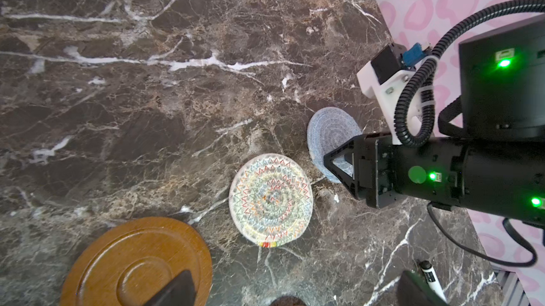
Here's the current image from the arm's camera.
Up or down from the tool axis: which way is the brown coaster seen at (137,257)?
Shift down.
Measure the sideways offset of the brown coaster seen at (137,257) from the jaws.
My estimate is 13.7 centimetres left.
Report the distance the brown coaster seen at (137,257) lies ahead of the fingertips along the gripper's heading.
7.2 centimetres along the approach axis.
